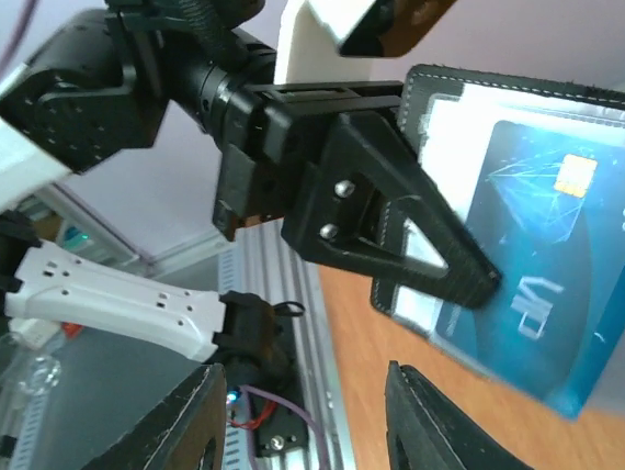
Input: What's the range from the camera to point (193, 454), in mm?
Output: 70 millimetres or so.
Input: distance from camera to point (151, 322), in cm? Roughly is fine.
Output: Close to 42 centimetres.
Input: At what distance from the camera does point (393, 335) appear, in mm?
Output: Depth: 539 millimetres.
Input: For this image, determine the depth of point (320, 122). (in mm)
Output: Approximately 154 millimetres.
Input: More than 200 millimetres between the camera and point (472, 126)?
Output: Nope
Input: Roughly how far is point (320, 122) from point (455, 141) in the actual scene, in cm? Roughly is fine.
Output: Roughly 5 centimetres in a straight line.
